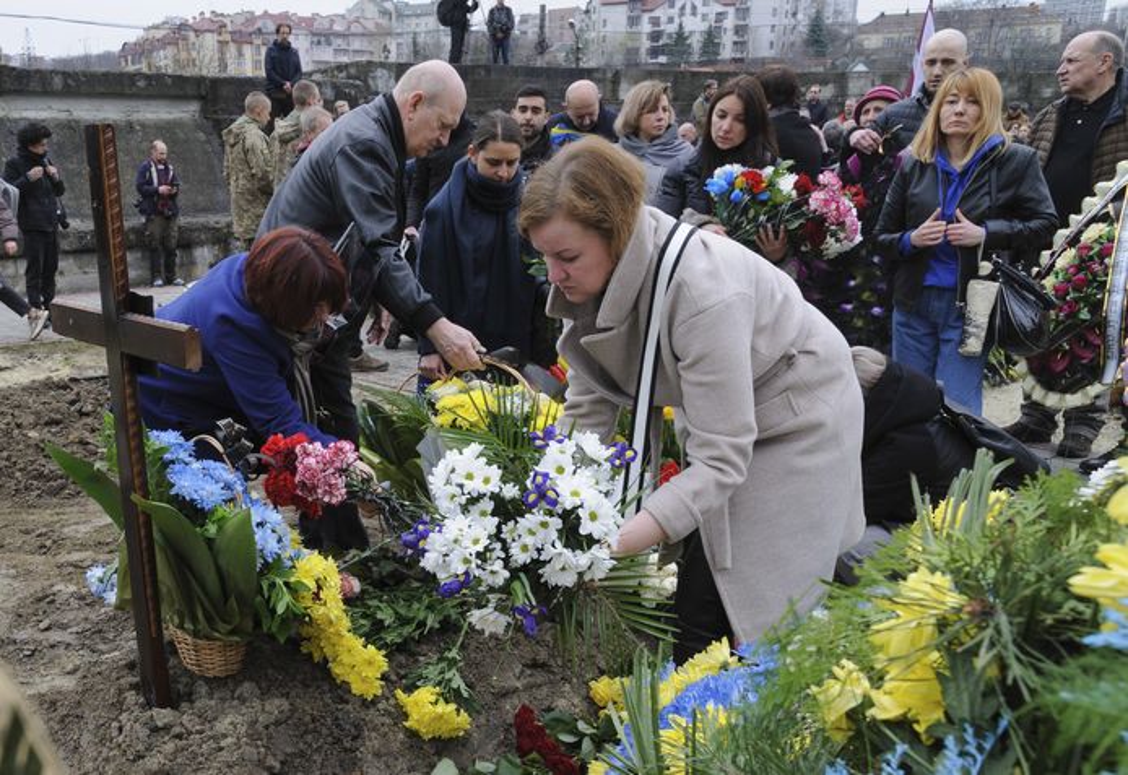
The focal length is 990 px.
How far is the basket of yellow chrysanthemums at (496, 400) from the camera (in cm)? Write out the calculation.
Endpoints: (430, 399), (562, 408)
True size ≈ 37.3 cm
Apparent size = √((562 - 430)² + (408 - 399)²) = 132 px
Depth = focal length · true size / apparent size = 990 · 37.3 / 132 = 279.8 cm
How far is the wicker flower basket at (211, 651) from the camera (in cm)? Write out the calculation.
Endpoints: (166, 631), (246, 648)
True size ≈ 19.6 cm
Apparent size = √((246 - 166)² + (648 - 631)²) = 82 px
Depth = focal length · true size / apparent size = 990 · 19.6 / 82 = 236.6 cm
